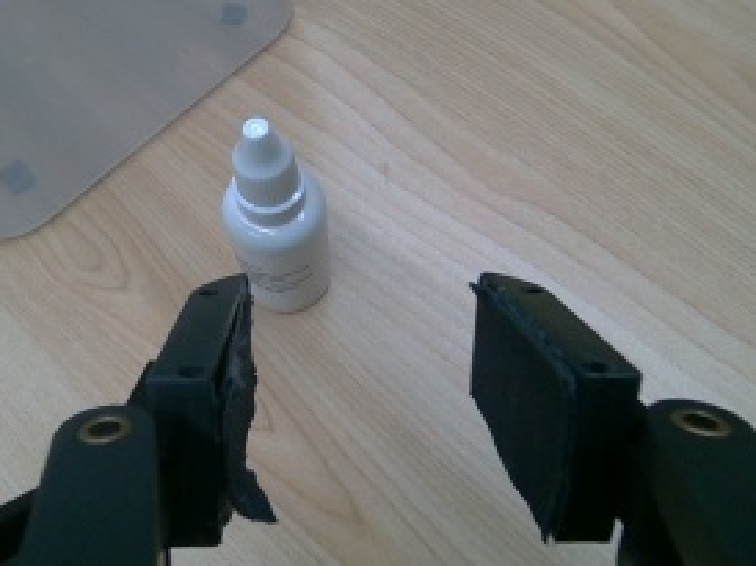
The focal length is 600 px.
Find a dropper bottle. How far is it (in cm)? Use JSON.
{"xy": [277, 225], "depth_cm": 16.6}
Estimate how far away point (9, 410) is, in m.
0.20
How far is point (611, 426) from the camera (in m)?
0.07
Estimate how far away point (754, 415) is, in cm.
19.1
